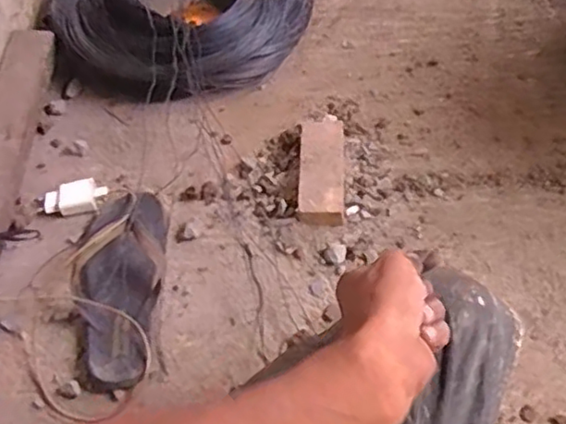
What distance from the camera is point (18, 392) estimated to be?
67.4 cm

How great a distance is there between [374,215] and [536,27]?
0.400 m

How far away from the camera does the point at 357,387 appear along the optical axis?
0.346 metres

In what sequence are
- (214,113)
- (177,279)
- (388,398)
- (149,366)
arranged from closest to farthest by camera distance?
(388,398), (149,366), (177,279), (214,113)

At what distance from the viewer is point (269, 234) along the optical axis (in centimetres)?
75.6

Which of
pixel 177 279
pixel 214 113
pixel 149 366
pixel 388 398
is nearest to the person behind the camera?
pixel 388 398

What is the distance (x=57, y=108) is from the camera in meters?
0.875

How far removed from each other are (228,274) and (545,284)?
14.22 inches

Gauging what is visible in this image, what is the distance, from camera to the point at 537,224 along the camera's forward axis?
74.1 cm

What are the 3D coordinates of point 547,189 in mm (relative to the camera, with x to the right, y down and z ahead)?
(331, -28, 764)

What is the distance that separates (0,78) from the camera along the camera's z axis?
81.6cm

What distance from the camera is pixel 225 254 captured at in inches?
29.64

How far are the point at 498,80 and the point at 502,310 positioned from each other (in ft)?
1.449

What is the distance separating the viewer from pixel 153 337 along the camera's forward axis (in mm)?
698

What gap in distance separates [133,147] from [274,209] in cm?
20.7

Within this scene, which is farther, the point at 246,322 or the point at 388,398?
the point at 246,322

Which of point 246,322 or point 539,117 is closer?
point 246,322

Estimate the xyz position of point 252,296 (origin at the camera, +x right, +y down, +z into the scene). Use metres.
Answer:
(-0.032, 0.094, 0.722)

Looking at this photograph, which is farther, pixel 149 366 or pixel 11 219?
pixel 11 219

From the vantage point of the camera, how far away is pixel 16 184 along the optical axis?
765 mm

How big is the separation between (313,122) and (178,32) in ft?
0.719

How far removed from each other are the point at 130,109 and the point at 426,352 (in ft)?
1.969

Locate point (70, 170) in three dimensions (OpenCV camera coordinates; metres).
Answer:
(-0.273, -0.055, 0.833)
